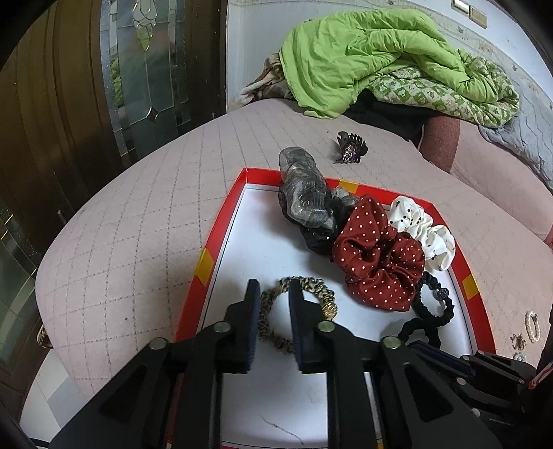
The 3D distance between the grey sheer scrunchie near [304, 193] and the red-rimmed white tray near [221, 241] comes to 0.084 m.
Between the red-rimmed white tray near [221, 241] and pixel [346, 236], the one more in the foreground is pixel [346, 236].
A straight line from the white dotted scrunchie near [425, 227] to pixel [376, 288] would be 0.111 m long.
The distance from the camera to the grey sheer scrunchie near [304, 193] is 0.158 m.
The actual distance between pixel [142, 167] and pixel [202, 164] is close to 0.118 m.
